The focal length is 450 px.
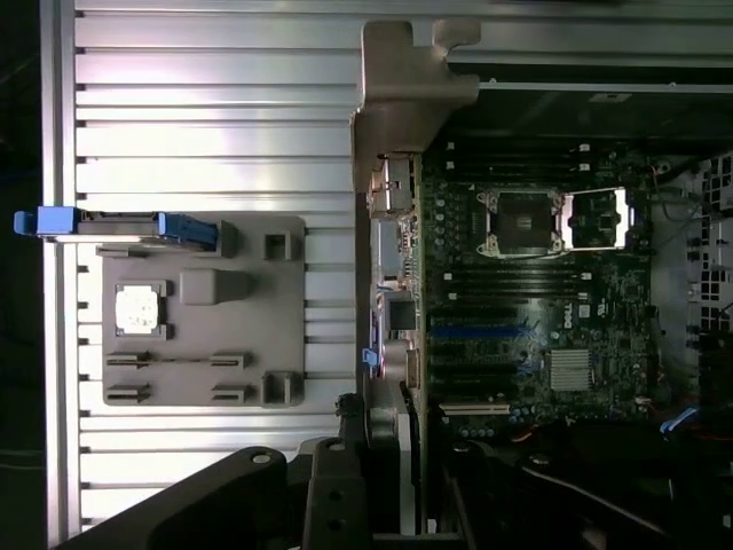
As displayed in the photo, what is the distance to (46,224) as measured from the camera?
0.334 meters

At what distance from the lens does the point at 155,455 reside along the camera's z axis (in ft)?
1.634

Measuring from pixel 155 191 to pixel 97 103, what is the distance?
118mm

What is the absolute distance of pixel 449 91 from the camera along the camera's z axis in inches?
3.97

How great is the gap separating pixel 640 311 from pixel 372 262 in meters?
0.302

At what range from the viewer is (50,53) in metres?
0.493

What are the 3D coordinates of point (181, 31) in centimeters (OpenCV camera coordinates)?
(-20.3, -27.6, 49.3)

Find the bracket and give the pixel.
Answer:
(401, 80)

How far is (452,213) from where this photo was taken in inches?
18.98

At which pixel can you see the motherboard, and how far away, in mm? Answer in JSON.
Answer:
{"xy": [515, 309], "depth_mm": 484}

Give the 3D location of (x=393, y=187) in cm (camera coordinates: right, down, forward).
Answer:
(0.8, -2.6, 12.5)

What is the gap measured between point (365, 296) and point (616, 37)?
1.338 feet

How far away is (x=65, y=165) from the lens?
0.492 m

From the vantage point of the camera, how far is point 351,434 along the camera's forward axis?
0.396 ft

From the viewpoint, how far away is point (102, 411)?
1.631 ft

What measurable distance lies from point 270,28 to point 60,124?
0.844 ft
